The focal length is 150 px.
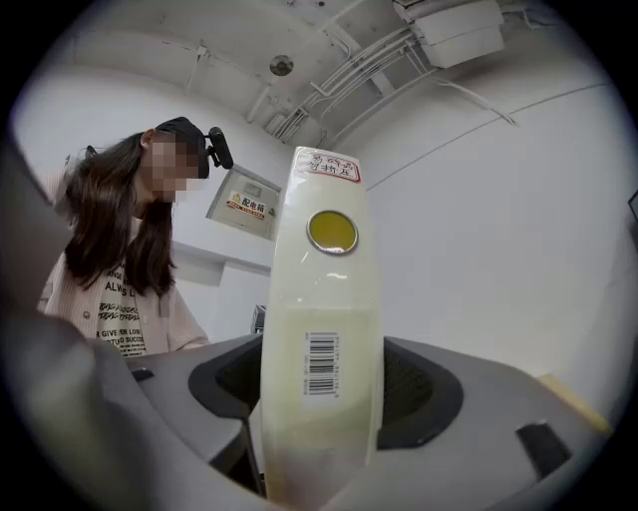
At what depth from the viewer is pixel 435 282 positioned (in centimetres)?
64.2

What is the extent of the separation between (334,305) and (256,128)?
1.785 metres

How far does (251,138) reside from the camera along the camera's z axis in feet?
3.510

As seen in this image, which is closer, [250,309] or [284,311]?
[284,311]

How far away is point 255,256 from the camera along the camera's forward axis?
850 mm

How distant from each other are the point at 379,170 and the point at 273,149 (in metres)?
0.979

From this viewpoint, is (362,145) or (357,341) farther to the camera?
(362,145)

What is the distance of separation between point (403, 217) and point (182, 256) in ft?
4.255

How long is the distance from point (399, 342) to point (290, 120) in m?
1.761

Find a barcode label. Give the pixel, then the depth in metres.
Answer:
(320, 363), 0.070 metres

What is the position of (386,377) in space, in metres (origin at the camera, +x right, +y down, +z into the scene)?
(0.042, 0.077, 0.076)

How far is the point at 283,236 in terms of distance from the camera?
92mm

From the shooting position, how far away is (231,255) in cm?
76.1

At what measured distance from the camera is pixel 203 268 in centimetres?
71.3

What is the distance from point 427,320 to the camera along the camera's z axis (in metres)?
0.623

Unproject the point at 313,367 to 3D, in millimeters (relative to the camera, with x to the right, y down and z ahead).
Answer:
(-4, 59, 69)

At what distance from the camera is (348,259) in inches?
3.68
